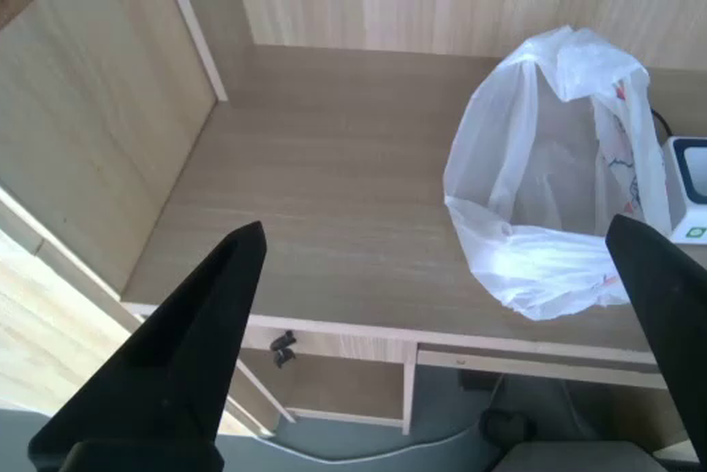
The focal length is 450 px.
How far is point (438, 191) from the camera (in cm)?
55.2
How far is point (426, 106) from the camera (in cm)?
63.9
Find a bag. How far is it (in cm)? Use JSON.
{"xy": [555, 177], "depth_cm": 55.0}
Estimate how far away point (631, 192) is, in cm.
48.5
